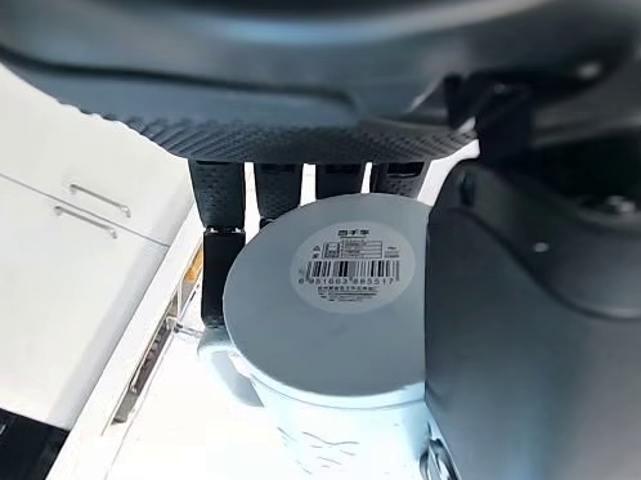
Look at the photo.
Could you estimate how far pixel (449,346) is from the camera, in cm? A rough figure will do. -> 6 centimeters
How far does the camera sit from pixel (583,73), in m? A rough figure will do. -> 0.05 meters
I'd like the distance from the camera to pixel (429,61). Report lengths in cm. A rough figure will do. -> 5 centimeters
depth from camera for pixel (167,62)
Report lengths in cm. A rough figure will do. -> 5 centimeters
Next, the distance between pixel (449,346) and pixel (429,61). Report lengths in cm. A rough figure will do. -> 4 centimeters
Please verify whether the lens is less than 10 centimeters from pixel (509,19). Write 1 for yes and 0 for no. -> 1
